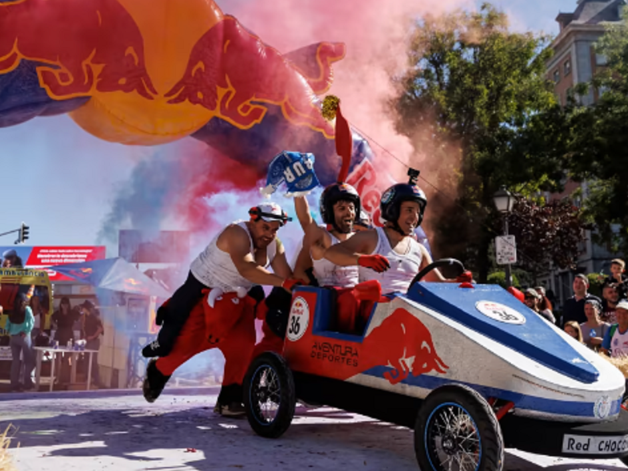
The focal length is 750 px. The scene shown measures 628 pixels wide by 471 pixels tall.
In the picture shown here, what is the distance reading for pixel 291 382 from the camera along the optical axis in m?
5.19

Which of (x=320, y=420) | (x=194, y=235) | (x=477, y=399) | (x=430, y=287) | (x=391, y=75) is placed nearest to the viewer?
(x=477, y=399)

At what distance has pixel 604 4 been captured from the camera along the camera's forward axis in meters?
51.9

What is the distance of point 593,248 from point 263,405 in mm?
41617

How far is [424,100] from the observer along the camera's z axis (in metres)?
26.8

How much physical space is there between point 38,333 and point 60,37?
5.29m

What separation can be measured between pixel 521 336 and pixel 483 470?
88 cm

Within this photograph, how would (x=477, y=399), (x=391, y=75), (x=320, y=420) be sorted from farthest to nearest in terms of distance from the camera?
(x=391, y=75) → (x=320, y=420) → (x=477, y=399)

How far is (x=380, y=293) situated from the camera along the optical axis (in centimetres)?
483

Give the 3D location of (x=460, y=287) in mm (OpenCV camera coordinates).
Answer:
(887, 312, 4566)

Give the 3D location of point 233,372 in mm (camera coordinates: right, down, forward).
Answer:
(-675, 1153, 6347)

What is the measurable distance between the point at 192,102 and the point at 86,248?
9.41m

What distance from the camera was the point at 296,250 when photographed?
35.0ft

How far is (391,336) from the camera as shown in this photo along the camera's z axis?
4613mm

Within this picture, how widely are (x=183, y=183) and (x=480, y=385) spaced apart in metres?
7.64

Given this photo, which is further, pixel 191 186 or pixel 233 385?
pixel 191 186

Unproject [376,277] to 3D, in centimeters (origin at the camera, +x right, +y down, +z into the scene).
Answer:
(46, 31, 550)

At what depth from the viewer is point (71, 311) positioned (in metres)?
13.0

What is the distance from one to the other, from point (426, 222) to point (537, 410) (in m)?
12.3

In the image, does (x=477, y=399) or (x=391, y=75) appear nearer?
(x=477, y=399)

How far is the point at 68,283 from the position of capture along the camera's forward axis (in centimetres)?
1542

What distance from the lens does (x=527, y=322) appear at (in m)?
4.37

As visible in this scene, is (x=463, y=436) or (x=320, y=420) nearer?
(x=463, y=436)
